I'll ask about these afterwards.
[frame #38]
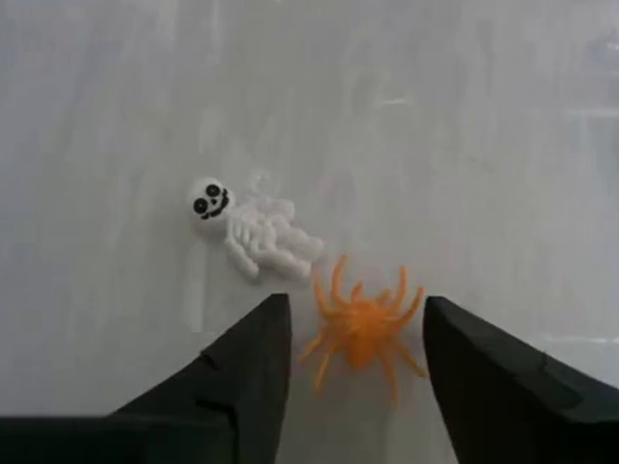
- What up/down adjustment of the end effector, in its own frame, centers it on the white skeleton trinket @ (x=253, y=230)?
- 0.8 in up.
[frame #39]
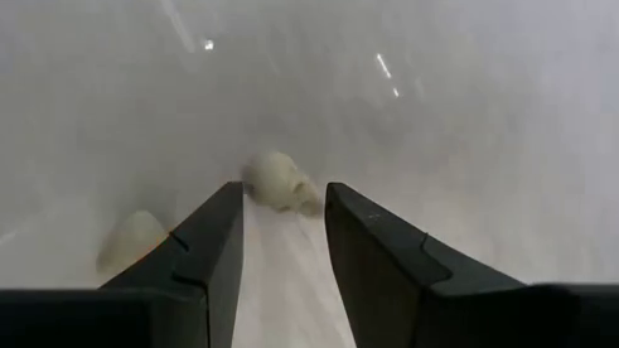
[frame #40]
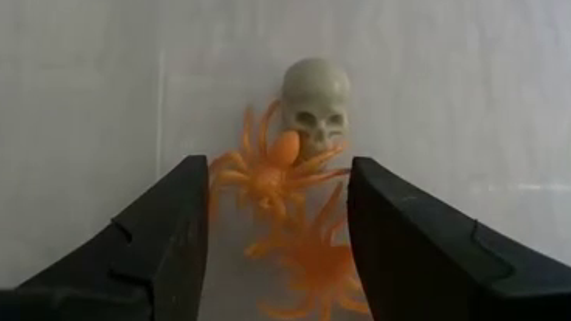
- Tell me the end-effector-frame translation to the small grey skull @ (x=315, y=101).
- 0.3 in right, then 0.6 in up, then 0.5 in forward.
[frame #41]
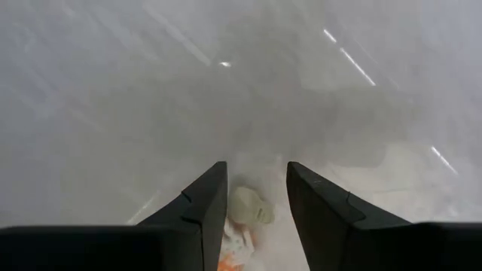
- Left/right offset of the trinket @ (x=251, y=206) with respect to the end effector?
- 0.2 in left.
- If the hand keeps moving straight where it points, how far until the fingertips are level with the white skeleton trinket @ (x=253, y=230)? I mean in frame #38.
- About 0.4 in.
